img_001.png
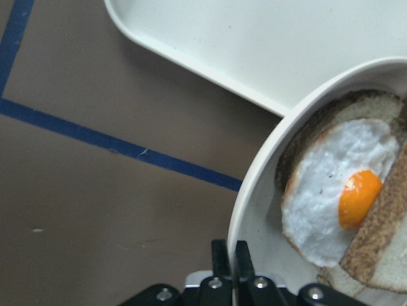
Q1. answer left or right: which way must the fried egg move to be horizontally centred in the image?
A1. left

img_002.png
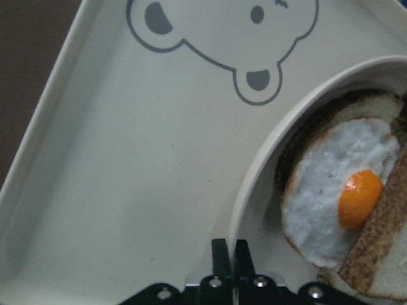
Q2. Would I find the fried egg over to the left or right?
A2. right

